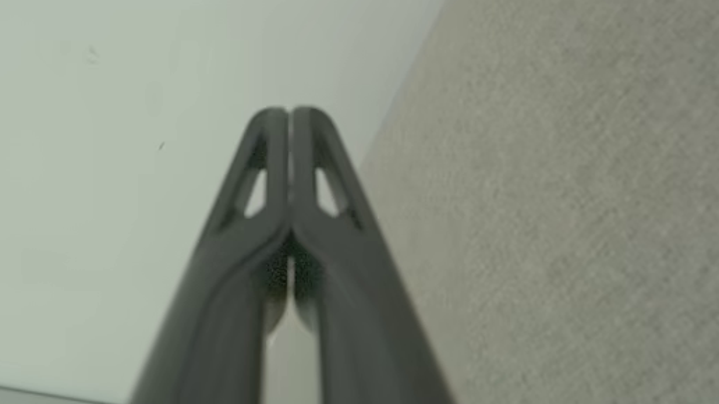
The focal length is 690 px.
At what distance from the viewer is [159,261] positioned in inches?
34.11

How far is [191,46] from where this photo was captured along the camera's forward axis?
0.643 meters

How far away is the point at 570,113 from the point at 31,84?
0.586m

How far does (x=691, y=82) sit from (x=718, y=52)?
1.1cm

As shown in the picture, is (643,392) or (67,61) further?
(67,61)

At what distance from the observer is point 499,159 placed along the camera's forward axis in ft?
1.014

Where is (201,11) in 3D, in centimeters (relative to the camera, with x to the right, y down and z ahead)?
(-14.9, -17.9, 61.6)

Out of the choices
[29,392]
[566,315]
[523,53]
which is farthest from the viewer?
[29,392]

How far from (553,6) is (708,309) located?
145mm

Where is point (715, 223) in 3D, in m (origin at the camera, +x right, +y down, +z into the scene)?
(0.094, 0.005, 0.194)

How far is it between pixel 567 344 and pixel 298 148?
17.8 centimetres

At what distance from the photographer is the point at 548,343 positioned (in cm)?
25.5

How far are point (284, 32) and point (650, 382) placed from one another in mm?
503

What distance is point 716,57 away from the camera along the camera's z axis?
0.656 feet

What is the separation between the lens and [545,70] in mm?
285

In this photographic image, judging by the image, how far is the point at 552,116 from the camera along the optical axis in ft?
0.896

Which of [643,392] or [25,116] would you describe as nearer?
[643,392]

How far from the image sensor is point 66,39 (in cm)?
63.1

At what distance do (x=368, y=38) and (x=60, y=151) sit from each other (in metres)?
0.366

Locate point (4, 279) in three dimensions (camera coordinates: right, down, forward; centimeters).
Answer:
(-46.6, 10.4, 87.6)

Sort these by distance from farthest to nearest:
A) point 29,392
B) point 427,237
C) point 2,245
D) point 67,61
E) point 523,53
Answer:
point 29,392 → point 2,245 → point 67,61 → point 427,237 → point 523,53

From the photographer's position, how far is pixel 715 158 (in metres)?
0.197

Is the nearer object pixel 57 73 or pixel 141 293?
pixel 57 73
